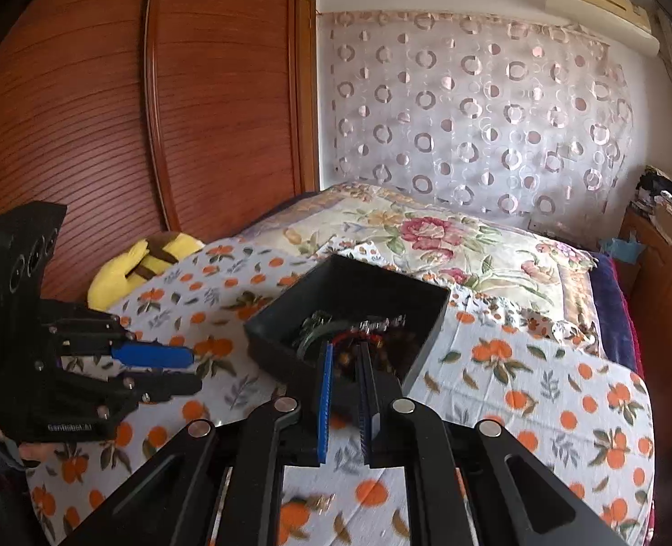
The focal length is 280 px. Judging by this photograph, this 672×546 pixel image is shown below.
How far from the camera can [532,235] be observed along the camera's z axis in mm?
1030

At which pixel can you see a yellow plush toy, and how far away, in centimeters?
[137, 266], 53.2 centimeters

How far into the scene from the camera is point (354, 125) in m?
1.99

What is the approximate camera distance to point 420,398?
0.20 m

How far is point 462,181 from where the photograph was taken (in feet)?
5.85

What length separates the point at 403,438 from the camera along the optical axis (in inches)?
2.70

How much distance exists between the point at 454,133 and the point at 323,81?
3.692 feet

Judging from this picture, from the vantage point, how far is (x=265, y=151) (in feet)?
3.68

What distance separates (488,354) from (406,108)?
1.99 m

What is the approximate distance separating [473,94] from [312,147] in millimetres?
1344

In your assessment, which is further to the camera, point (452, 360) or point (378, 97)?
point (378, 97)

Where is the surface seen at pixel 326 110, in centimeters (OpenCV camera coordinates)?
(-9.0, -134.3, 203.3)

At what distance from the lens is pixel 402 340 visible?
0.739 feet

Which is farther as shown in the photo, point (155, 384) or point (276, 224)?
point (276, 224)

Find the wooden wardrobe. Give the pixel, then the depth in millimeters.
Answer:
(142,112), 614 millimeters

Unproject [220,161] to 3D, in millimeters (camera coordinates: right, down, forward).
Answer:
(-440, -424, 939)

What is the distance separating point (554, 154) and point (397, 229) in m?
1.35

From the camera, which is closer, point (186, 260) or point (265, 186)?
point (186, 260)

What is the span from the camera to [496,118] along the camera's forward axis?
4.645 ft
